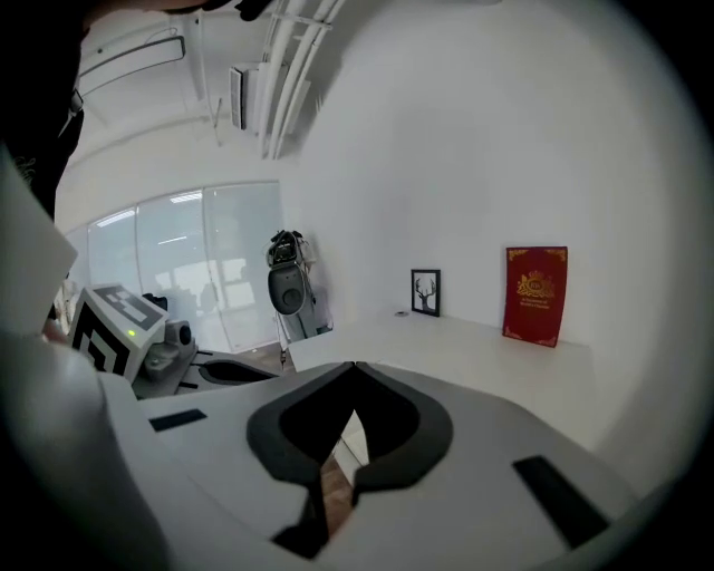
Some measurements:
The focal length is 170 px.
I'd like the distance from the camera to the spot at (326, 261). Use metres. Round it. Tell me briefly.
Estimated at 1.7 metres.
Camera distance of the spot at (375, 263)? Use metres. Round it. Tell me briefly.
That's 1.0 metres.
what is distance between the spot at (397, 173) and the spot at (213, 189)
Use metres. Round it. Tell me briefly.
That's roughly 2.5 metres.
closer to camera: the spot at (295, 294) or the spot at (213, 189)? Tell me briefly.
Pretty sure it's the spot at (295, 294).
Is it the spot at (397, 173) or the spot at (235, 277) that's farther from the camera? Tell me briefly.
The farther one is the spot at (235, 277).
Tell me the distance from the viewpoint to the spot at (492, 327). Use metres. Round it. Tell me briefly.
Depth: 0.5 metres.
